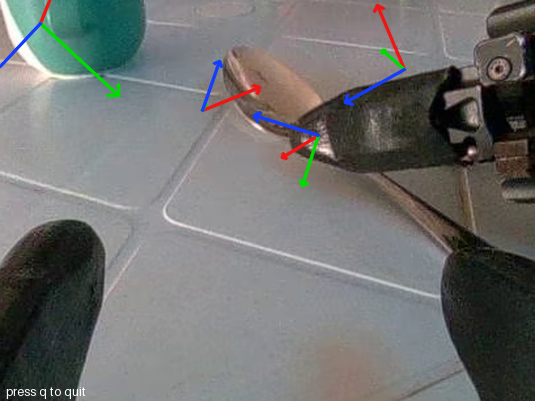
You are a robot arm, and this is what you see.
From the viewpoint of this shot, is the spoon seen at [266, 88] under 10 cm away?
Nope
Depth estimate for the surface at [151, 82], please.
Roughly 27.6 cm
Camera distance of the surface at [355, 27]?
Roughly 35.9 cm
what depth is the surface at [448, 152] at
Roughly 15.6 cm
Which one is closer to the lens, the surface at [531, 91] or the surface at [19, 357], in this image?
The surface at [19, 357]
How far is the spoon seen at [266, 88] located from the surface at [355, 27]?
Roughly 14.7 cm
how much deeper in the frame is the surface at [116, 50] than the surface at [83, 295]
Roughly 19.6 cm
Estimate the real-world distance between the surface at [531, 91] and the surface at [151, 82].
Roughly 19.1 cm
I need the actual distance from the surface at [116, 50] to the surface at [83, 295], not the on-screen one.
Roughly 22.4 cm
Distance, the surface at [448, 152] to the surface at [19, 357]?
Roughly 13.0 cm
